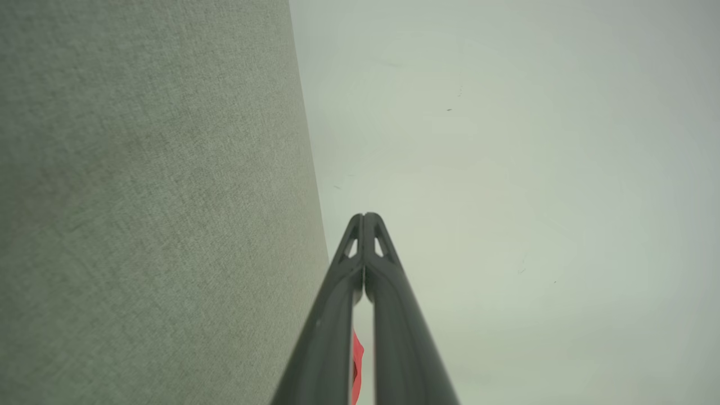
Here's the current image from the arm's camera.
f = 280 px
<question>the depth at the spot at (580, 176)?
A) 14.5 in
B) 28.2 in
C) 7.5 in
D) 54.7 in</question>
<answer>A</answer>
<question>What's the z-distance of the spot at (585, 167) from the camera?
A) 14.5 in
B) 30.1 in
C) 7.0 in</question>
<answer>A</answer>
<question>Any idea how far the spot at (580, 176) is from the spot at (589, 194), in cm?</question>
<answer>3.2 cm</answer>
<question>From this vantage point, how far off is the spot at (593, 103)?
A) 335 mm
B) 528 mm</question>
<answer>A</answer>
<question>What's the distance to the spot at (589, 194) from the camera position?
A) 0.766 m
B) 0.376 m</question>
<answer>B</answer>
